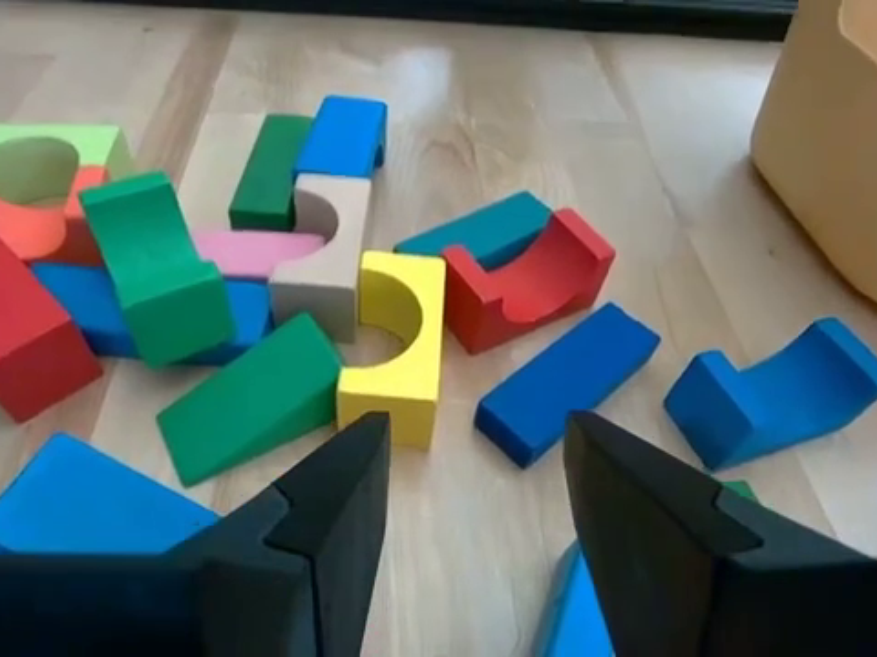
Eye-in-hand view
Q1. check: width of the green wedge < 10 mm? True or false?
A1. false

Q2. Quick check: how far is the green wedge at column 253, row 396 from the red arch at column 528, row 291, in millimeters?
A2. 110 mm

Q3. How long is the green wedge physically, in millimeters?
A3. 60 mm

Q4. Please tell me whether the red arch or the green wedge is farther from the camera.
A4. the red arch

